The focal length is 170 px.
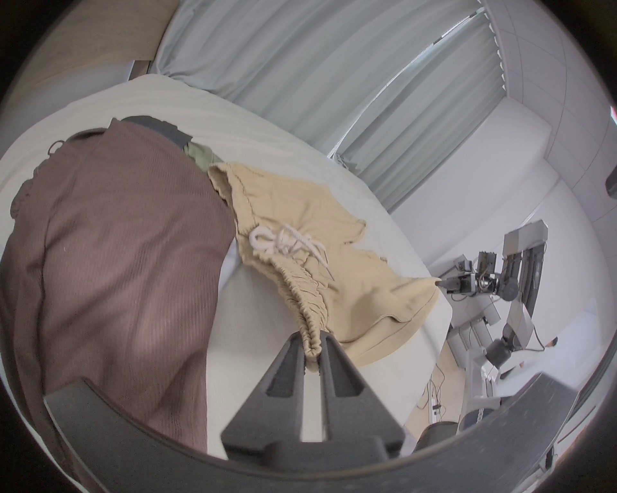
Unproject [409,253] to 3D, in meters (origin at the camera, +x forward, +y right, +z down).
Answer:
(0.919, 0.616, 0.039)

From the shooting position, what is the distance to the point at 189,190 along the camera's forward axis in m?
0.163

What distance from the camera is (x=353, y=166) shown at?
1490 millimetres

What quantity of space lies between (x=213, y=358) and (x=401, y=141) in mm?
1956

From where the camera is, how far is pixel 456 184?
159.8 centimetres

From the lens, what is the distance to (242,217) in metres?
0.210

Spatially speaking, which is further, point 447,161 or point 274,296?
point 447,161

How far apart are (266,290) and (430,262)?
2.483 metres

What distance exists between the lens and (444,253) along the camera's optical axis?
1869 mm

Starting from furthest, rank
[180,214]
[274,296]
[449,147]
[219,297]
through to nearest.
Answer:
[449,147]
[274,296]
[219,297]
[180,214]

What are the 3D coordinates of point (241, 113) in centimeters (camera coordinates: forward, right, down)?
(69.2, -35.2, -69.6)

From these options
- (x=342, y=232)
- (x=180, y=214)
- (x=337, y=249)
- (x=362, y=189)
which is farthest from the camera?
(x=362, y=189)

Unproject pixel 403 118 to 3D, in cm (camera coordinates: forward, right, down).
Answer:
(112.6, 84.4, -113.4)

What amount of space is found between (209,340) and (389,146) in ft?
6.112

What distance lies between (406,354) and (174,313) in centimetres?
42.7

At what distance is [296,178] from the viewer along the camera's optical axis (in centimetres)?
49.1

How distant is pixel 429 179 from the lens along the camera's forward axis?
1824 millimetres

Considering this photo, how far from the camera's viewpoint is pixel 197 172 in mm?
194

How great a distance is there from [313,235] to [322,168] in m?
0.675

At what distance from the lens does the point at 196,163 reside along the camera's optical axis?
20.7 cm

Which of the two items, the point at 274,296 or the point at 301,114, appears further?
the point at 301,114

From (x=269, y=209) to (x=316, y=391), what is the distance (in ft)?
0.851
